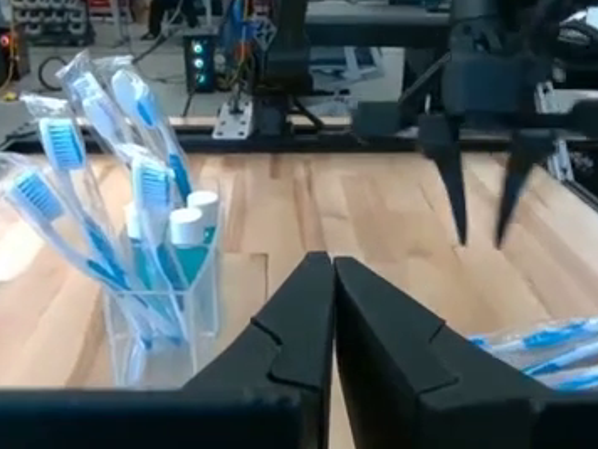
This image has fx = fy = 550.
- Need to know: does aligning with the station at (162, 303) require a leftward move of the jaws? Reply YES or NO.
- YES
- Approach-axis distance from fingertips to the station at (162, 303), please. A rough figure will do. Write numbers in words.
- two hundred four millimetres
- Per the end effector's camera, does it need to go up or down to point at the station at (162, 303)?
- down
